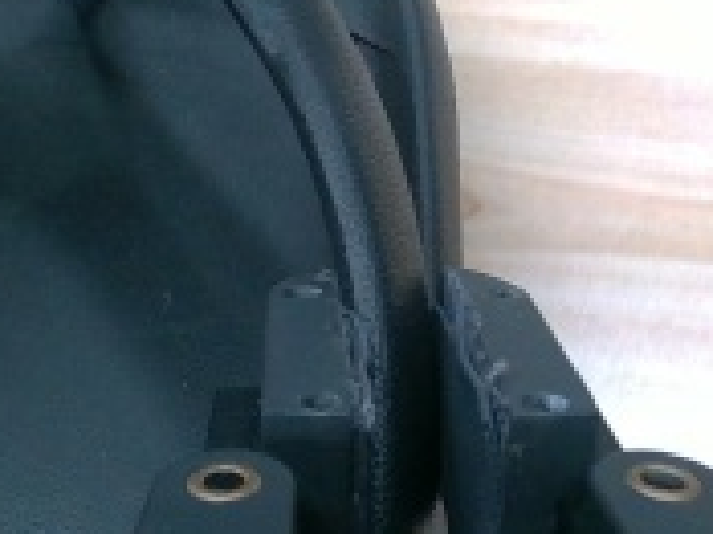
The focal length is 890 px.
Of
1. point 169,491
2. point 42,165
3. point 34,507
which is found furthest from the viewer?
point 42,165

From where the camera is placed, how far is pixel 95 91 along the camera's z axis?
0.173 meters

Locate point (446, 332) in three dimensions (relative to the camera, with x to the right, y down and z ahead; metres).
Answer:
(0.010, 0.007, 0.095)

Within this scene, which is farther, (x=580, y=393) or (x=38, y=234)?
(x=38, y=234)

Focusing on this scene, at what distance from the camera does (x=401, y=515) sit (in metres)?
0.088

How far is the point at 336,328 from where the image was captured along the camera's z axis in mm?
92

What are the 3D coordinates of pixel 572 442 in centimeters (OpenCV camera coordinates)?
(1.8, 1.5, 7.6)

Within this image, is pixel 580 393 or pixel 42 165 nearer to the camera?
pixel 580 393

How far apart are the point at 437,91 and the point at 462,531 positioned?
0.314 feet

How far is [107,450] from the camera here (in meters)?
0.147

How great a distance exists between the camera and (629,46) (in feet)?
0.710

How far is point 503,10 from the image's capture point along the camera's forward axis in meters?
0.228

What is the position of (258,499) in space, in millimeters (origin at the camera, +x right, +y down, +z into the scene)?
(-8, 18, 69)

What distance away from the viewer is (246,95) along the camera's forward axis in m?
0.164

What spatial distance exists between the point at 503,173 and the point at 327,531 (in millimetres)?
142

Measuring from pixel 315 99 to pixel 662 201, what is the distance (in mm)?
122

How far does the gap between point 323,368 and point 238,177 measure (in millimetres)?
83

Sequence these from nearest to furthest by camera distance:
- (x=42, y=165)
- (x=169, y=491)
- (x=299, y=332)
(x=169, y=491) → (x=299, y=332) → (x=42, y=165)

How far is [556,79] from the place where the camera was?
216 mm

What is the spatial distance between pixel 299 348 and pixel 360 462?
0.54 inches

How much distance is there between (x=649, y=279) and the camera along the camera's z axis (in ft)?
0.625
